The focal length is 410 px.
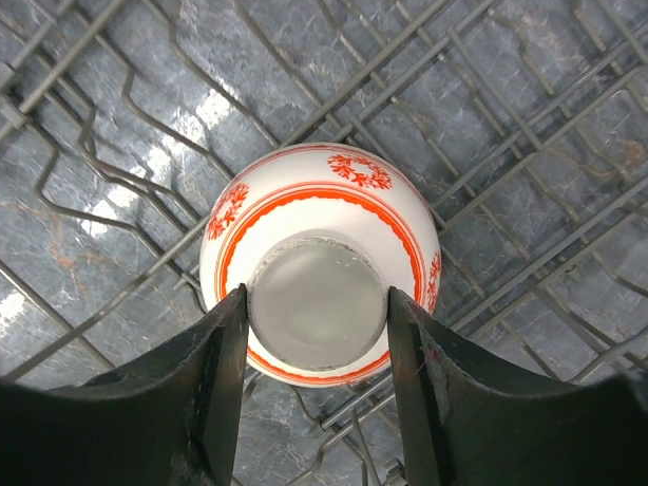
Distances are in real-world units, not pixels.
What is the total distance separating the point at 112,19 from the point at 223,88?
62mm

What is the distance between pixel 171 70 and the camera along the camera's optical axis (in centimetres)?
20.4

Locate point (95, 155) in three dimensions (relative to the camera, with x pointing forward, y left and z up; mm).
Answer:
(214, 119, 45)

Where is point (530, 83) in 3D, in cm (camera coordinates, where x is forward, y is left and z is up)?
(19.9, -10.1, 7.7)

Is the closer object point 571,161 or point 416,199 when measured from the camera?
point 416,199

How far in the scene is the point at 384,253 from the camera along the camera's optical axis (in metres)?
0.152

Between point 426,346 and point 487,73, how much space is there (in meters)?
0.159

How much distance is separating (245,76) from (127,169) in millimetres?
79

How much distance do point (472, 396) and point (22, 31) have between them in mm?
255

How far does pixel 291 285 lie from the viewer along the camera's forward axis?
139mm

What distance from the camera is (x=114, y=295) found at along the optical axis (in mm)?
231

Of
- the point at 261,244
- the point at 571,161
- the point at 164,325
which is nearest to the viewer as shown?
the point at 261,244

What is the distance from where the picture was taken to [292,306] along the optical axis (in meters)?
0.140

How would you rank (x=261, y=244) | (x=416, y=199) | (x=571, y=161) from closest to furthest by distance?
1. (x=261, y=244)
2. (x=416, y=199)
3. (x=571, y=161)

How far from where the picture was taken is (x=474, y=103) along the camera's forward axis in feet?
0.662

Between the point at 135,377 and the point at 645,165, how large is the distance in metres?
0.245

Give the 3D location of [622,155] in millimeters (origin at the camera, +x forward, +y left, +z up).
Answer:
(205, -150, 44)

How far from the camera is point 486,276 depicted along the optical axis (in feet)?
0.726

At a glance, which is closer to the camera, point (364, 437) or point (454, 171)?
point (454, 171)

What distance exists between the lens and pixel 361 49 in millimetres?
199

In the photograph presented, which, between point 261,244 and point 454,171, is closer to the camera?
point 261,244

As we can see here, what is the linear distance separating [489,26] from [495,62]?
1.7 centimetres

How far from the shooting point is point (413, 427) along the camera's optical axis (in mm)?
98
